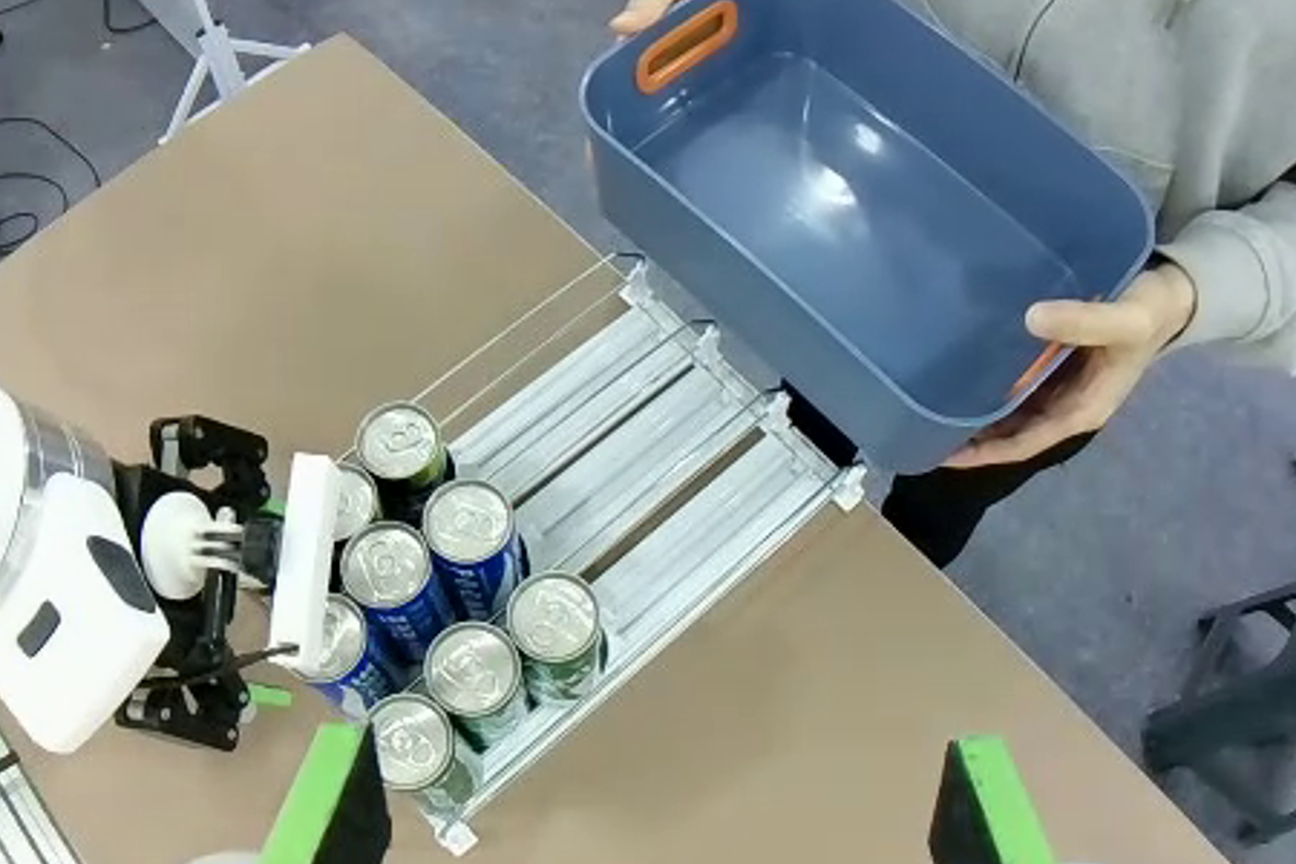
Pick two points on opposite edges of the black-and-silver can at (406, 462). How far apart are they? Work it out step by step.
True size: about 4.5 cm
Endpoints: (376, 477), (443, 444)
Size in pixels = sqrt((443 - 376)^2 + (477 - 444)^2) = 75 px
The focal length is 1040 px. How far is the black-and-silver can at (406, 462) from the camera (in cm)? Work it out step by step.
Depth = focal length * true size / size in pixels = 1040 * 4.5 / 75 = 62.4 cm
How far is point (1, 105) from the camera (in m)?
2.007
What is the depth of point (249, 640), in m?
0.686
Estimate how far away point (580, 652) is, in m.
0.552
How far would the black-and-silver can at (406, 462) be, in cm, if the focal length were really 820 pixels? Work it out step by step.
Depth = focal length * true size / size in pixels = 820 * 4.5 / 75 = 49.2 cm
